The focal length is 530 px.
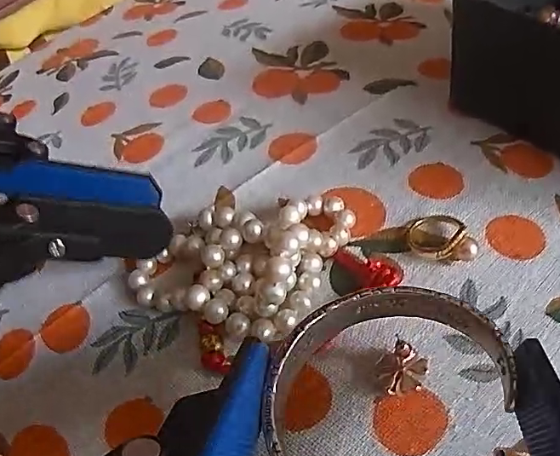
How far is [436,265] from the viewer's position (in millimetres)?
168

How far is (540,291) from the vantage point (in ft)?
0.501

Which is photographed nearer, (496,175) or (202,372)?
(202,372)

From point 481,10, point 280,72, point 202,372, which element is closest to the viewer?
point 202,372

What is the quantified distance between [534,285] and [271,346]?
0.086 meters

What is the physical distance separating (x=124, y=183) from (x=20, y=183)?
37mm

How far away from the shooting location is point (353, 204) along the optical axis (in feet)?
0.633

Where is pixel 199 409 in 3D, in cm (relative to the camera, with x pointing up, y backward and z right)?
(-3.4, -9.4, -1.6)

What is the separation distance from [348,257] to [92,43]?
10.49 inches

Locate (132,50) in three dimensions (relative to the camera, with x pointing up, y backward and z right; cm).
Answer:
(11.0, -31.4, -9.8)

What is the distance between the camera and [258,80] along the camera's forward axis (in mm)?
262

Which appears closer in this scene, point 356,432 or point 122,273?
point 356,432

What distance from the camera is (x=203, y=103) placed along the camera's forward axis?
0.255m

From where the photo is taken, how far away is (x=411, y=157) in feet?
0.672

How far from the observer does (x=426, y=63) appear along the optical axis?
25.1cm

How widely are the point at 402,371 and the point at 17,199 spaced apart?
0.121 meters

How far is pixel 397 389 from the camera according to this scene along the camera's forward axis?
14.1 cm

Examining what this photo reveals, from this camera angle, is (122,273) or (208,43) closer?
(122,273)

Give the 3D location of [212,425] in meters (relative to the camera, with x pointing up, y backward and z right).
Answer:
(-0.035, -0.089, -0.013)

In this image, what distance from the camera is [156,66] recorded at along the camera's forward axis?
0.292 m

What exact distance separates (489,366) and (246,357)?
0.074m

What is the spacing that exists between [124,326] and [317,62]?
0.167 m

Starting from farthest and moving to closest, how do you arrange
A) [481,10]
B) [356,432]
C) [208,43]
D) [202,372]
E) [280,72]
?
1. [208,43]
2. [280,72]
3. [481,10]
4. [202,372]
5. [356,432]
